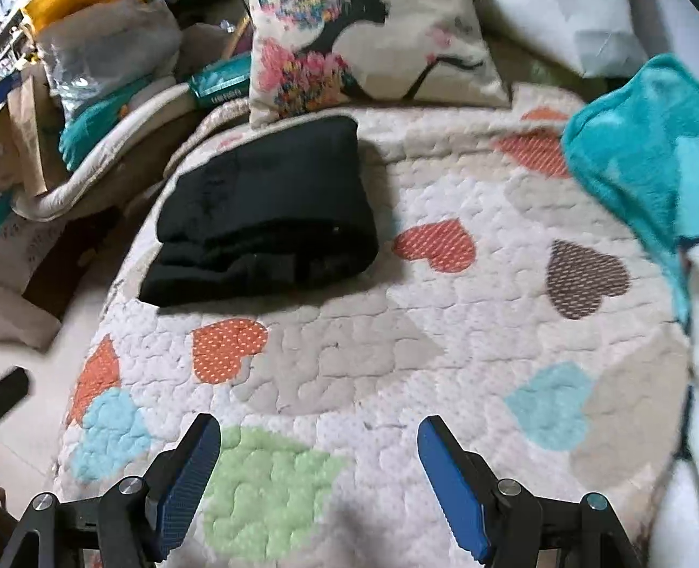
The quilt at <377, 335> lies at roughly 209 millimetres from the camera.
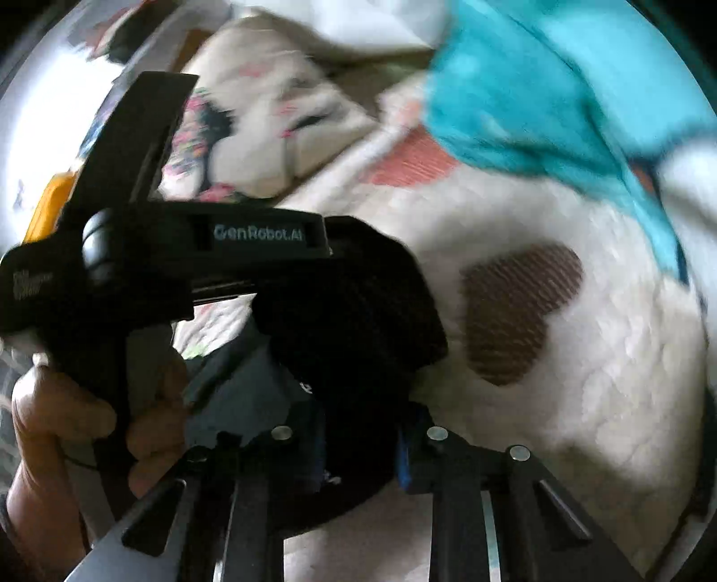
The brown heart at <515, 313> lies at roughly 121 millimetres from the camera.
